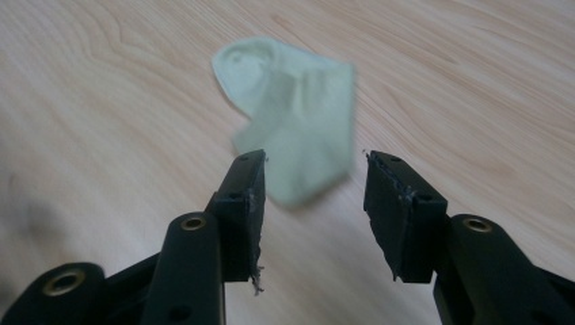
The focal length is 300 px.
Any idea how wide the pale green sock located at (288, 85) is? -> It measures about 8.2 cm.
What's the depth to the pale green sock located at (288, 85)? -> 21.6 cm or so.
